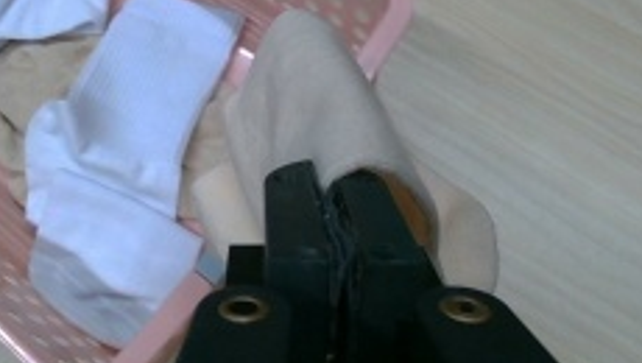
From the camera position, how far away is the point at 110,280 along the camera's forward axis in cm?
29.4

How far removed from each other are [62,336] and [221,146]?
121mm

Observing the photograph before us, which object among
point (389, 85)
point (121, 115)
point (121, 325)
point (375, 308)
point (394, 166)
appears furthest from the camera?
point (389, 85)

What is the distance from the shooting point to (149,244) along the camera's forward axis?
0.976 ft

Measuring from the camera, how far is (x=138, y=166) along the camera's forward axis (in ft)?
0.991

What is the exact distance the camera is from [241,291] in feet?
0.247

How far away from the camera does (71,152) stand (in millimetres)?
299

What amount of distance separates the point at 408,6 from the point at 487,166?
0.339 feet

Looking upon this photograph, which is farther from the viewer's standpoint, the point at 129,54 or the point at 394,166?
the point at 129,54

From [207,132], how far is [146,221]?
0.056 m

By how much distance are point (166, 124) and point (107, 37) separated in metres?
0.062

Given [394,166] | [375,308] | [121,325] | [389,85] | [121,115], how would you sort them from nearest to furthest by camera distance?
[375,308]
[394,166]
[121,325]
[121,115]
[389,85]

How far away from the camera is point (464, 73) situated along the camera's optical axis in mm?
332

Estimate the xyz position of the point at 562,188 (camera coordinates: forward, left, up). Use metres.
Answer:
(0.311, -0.118, -0.003)

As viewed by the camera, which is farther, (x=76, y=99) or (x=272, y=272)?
(x=76, y=99)

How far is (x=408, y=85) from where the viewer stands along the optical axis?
0.331 m

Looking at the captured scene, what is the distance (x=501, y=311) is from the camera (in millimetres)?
73

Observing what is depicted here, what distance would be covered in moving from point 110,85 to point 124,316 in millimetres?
122

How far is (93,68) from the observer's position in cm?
31.4

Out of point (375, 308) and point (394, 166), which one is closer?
point (375, 308)

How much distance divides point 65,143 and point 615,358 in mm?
281

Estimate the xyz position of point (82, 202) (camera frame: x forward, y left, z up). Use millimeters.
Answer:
(299, 121, -11)

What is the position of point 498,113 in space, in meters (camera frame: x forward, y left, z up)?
(0.324, -0.091, 0.036)
